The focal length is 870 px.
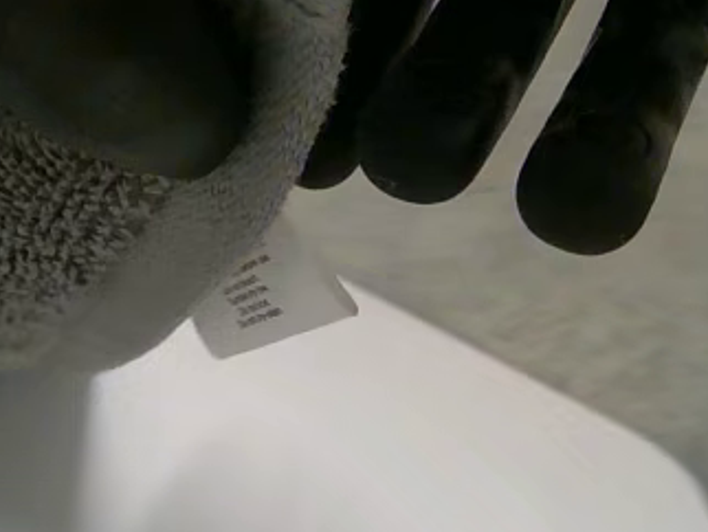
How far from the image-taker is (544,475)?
50.2 centimetres

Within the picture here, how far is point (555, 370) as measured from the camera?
655 millimetres

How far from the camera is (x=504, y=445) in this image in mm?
516

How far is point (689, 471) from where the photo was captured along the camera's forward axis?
2.167 feet

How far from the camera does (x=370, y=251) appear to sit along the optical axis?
2.146ft

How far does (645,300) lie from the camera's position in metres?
0.64

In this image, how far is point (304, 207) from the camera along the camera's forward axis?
65.3cm

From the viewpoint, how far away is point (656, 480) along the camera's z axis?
591 mm

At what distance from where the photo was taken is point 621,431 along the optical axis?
0.65m
